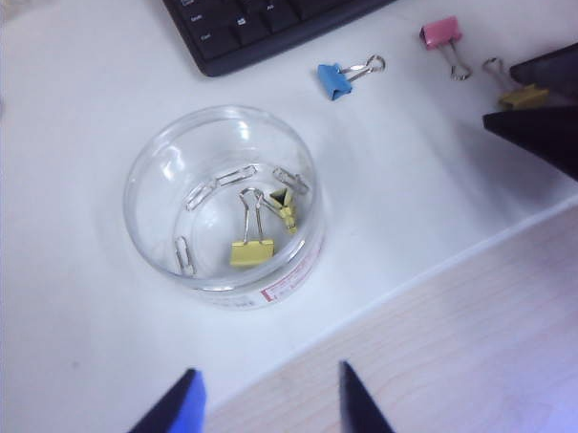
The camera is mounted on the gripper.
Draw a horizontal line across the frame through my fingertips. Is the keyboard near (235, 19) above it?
Yes.
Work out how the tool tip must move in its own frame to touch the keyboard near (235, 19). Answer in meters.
It's 0.050 meters to the left, 0.044 meters up and 0.277 meters forward.
